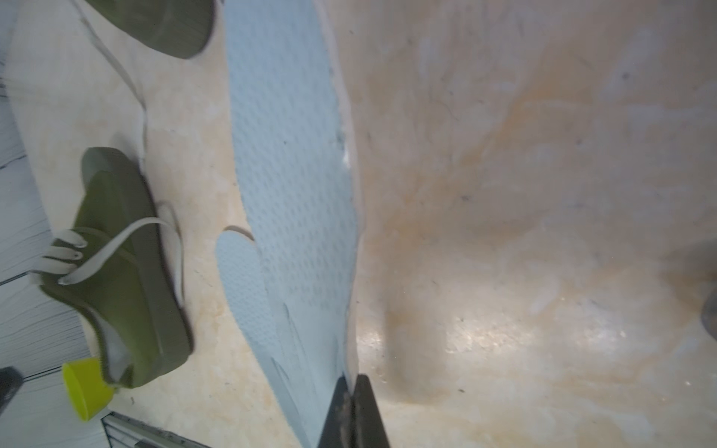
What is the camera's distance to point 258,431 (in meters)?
0.278

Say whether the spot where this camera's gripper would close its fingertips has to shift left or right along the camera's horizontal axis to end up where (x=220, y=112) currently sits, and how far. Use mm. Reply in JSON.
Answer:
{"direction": "left", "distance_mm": 117}

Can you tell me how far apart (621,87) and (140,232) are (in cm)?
39.2

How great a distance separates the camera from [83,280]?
0.247 metres

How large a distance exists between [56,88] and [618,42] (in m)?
0.664

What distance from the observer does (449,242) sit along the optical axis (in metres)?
0.141

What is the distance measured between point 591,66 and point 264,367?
0.288 meters

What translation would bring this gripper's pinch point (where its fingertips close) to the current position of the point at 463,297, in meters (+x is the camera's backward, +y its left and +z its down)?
(-0.047, -0.061, -0.018)

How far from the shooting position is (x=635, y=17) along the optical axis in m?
0.093

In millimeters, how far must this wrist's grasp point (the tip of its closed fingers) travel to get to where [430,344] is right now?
79

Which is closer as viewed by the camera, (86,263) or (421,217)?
(421,217)

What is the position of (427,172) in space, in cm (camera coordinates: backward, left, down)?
(-14.0, -4.1, -3.3)

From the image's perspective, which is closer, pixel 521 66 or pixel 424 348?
pixel 521 66

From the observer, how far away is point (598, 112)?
102mm

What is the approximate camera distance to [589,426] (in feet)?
0.404

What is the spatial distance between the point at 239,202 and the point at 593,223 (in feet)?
0.780

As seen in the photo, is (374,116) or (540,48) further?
(374,116)

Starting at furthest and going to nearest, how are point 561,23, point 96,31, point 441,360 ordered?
1. point 96,31
2. point 441,360
3. point 561,23

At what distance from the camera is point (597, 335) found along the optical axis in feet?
0.378

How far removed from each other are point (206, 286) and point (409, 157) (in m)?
0.256

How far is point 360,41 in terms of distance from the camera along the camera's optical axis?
14.5 centimetres

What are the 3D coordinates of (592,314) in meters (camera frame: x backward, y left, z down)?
(-0.115, -0.109, 0.033)

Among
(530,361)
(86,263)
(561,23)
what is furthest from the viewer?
(86,263)

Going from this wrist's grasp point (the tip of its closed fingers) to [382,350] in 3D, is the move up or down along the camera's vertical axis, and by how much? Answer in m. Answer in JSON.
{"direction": "down", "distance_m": 0.024}

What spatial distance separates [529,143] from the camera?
0.378 feet

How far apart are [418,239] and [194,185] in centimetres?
23.3

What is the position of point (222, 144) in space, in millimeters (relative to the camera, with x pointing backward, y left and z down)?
(-222, 117, -76)
